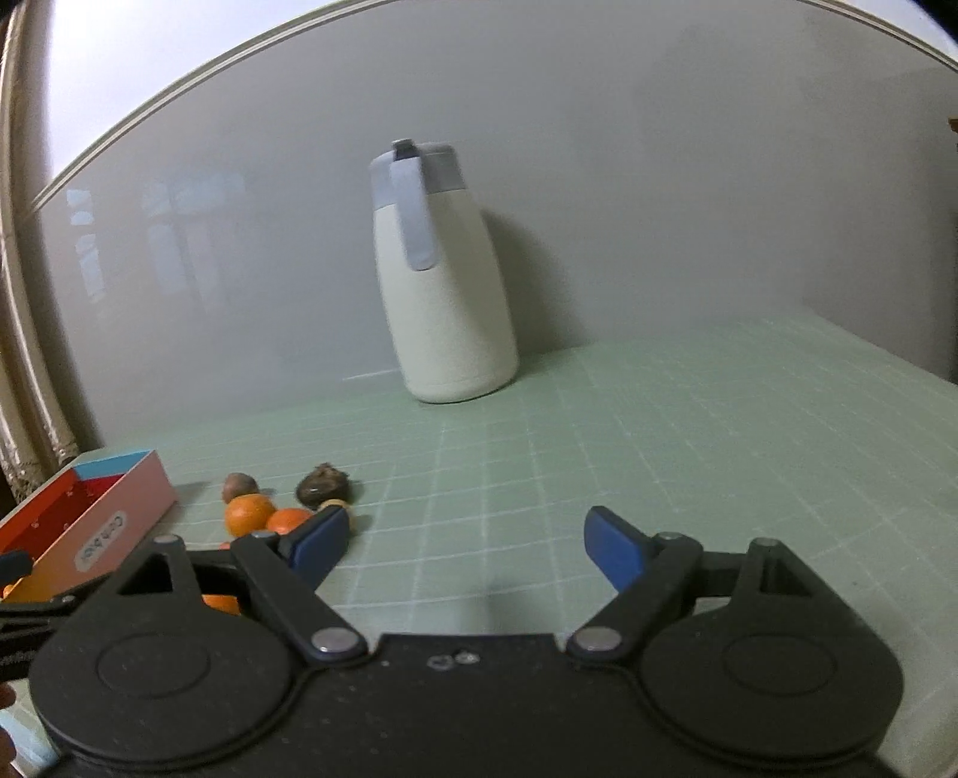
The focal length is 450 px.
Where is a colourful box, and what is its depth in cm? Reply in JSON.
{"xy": [124, 508], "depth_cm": 29.5}
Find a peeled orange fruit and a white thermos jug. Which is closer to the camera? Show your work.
Peeled orange fruit: at (247, 511), depth ≈ 26.8 cm
White thermos jug: at (440, 282), depth ≈ 40.3 cm
Comparison: 26.8 < 40.3
Closer: peeled orange fruit
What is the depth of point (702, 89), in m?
0.41
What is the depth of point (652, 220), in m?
0.49
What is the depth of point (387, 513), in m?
0.29
